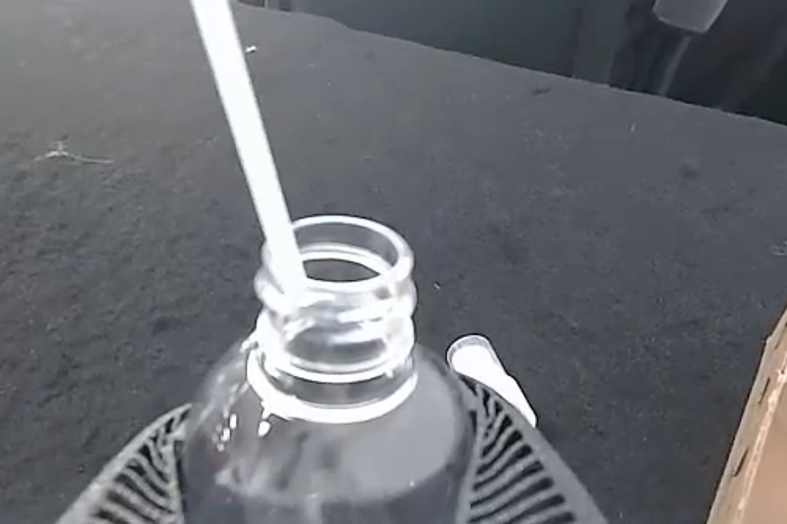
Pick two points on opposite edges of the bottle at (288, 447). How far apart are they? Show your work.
Physical size ~ 4.4 cm
Edge pixels: (184, 447), (471, 447)
Size in pixels = 471 - 184 = 287 px
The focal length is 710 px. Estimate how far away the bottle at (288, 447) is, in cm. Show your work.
Depth = focal length * physical size / size in pixels = 710 * 4.4 / 287 = 10.9 cm
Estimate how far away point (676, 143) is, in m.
0.409
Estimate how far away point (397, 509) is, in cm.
10.1
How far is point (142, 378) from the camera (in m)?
0.308
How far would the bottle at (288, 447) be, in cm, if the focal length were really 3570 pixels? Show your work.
Depth = focal length * physical size / size in pixels = 3570 * 4.4 / 287 = 54.7 cm
